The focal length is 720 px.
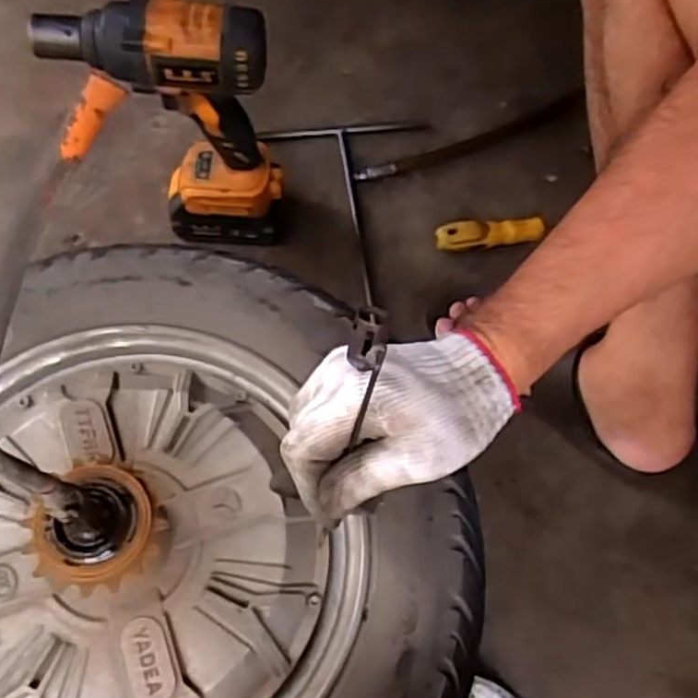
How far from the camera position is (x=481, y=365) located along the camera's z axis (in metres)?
0.373

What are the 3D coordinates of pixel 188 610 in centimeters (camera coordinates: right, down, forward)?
(-8.4, 13.7, 37.0)

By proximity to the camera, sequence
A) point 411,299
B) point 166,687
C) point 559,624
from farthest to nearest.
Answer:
1. point 411,299
2. point 559,624
3. point 166,687

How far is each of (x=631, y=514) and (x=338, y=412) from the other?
41.8 centimetres

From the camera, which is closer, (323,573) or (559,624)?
(323,573)

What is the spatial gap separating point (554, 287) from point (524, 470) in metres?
0.334

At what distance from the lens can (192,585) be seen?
1.230ft

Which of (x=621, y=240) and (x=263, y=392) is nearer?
(x=621, y=240)

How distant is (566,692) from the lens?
1.900ft

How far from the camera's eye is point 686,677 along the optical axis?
0.592 metres

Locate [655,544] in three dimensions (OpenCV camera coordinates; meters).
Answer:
(0.274, 0.176, 0.640)

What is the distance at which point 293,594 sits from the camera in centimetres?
38.2

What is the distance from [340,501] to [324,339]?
0.122 m

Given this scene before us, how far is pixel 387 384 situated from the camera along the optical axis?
0.351m

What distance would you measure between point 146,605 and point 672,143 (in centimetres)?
35.2

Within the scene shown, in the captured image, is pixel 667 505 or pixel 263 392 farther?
pixel 667 505

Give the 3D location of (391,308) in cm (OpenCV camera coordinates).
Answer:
(4.3, -4.0, 73.0)

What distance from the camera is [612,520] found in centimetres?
64.8

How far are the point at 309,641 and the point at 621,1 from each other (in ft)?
1.329

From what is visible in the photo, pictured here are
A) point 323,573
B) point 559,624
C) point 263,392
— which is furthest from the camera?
point 559,624

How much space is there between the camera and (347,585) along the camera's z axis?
1.315ft

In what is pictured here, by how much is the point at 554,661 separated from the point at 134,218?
0.591 m

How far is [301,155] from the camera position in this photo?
2.667 ft
